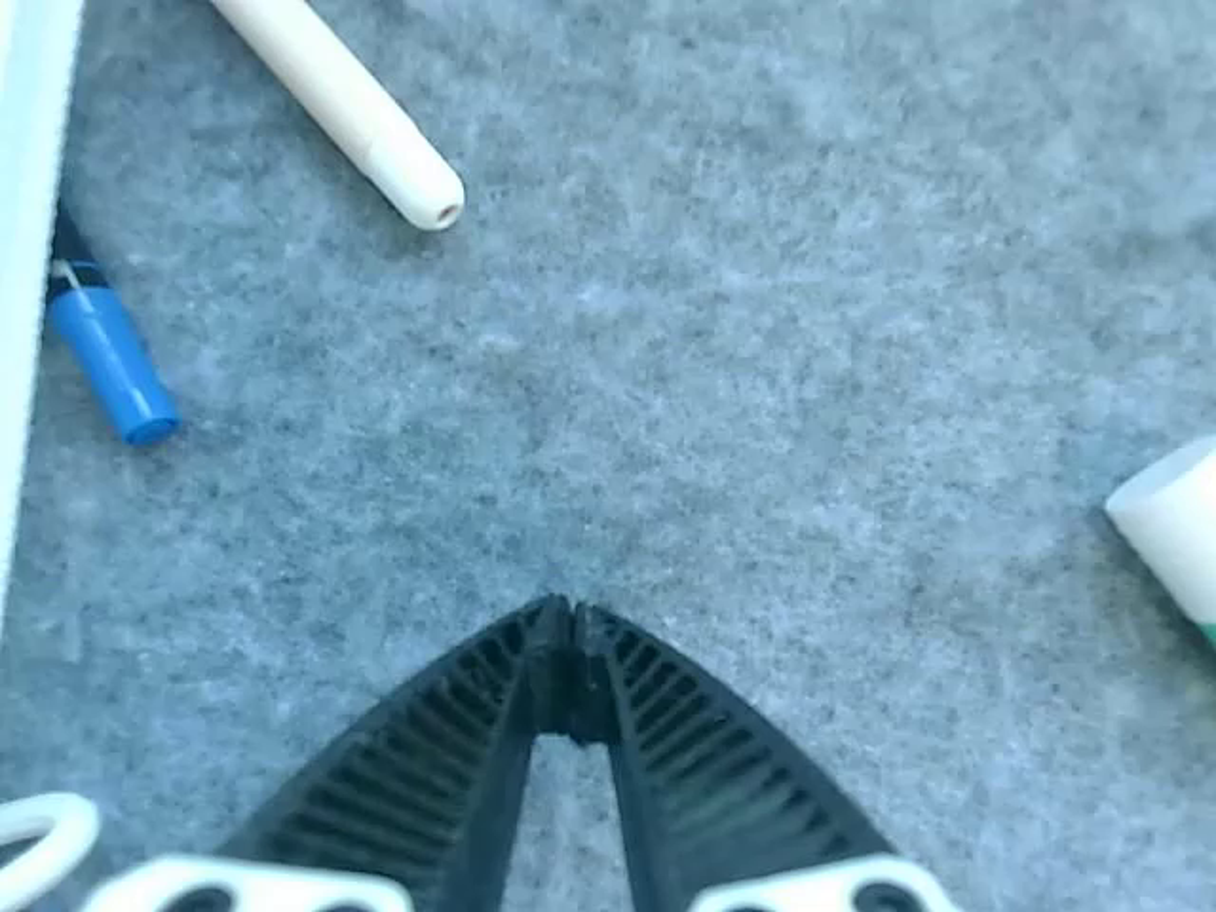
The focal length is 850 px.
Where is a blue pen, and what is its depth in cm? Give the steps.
Location: (107, 344)
Edges: (51, 251), (162, 439)
Size in pixels = sqrt((162 - 51)^2 + (439 - 251)^2) = 218 px
Actual size ≈ 3.4 cm
Depth = focal length * actual size / size in pixels = 850 * 3.4 / 218 = 13.3 cm
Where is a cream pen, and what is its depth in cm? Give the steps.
Location: (344, 105)
Edges: (319, 124), (371, 77)
Size in pixels = sqrt((371 - 319)^2 + (124 - 77)^2) = 70 px
Actual size ≈ 1.2 cm
Depth = focal length * actual size / size in pixels = 850 * 1.2 / 70 = 14.6 cm
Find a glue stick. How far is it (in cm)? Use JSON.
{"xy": [1175, 525], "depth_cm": 12.7}
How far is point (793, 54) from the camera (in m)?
0.15
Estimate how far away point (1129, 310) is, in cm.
14.6
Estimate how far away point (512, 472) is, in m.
0.14
